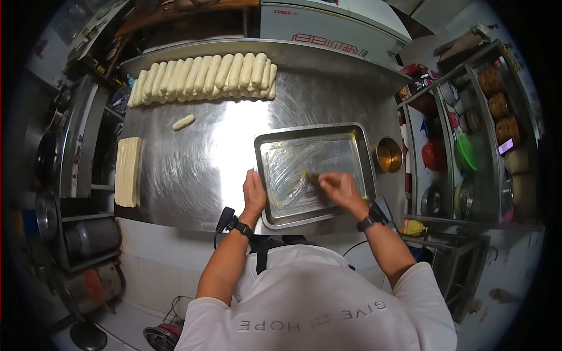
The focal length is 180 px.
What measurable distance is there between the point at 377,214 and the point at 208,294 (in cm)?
40.7

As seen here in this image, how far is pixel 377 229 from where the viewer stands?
0.359 meters

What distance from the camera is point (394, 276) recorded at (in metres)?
0.286

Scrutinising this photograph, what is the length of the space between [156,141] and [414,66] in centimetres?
249.9

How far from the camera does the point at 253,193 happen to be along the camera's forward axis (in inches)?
18.70

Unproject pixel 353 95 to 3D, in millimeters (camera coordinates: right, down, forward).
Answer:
(309, -336, 609)

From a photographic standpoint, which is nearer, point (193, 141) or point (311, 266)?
point (311, 266)

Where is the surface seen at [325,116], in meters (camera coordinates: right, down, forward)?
(0.179, -0.228, 0.599)

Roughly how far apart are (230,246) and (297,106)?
0.492 meters

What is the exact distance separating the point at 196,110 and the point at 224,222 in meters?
0.410

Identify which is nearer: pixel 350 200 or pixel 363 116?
pixel 350 200

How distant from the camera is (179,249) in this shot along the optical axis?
1.160 m

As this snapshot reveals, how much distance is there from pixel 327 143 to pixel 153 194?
0.634 metres

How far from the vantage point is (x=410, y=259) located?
28.1 cm

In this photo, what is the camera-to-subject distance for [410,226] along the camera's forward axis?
118.6 cm

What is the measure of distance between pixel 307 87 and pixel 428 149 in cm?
153.6

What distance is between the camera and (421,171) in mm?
1296

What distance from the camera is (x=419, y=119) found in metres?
1.313

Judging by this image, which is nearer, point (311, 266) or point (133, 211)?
point (311, 266)

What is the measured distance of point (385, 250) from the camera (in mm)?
322

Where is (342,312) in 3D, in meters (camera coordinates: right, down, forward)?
(0.096, 0.189, 0.192)

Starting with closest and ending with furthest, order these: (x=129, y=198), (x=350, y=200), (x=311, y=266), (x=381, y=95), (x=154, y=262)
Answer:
(x=311, y=266), (x=350, y=200), (x=129, y=198), (x=381, y=95), (x=154, y=262)

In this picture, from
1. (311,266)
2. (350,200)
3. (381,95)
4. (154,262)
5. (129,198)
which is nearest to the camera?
(311,266)
